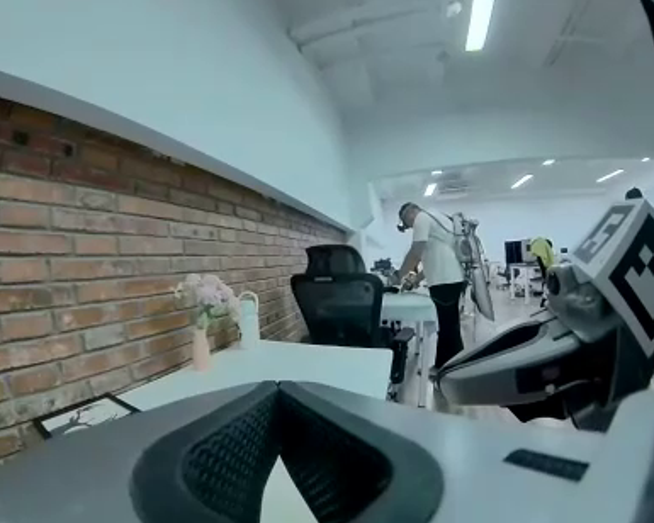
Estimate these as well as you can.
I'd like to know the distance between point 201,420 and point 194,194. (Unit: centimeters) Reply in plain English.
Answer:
I get 89.7 centimetres.
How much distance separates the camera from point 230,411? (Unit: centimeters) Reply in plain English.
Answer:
The depth is 8.1 centimetres.
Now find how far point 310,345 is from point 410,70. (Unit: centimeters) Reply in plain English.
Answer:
Roughly 342.3 centimetres.
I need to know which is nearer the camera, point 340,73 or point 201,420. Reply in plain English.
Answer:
Point 201,420 is closer to the camera.
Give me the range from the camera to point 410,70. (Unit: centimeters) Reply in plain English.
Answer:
Close to 274.6 centimetres.
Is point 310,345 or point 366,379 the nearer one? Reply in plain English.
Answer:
Point 366,379, by the look of it.
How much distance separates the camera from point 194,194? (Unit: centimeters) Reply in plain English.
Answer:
Estimated at 80.6 centimetres.
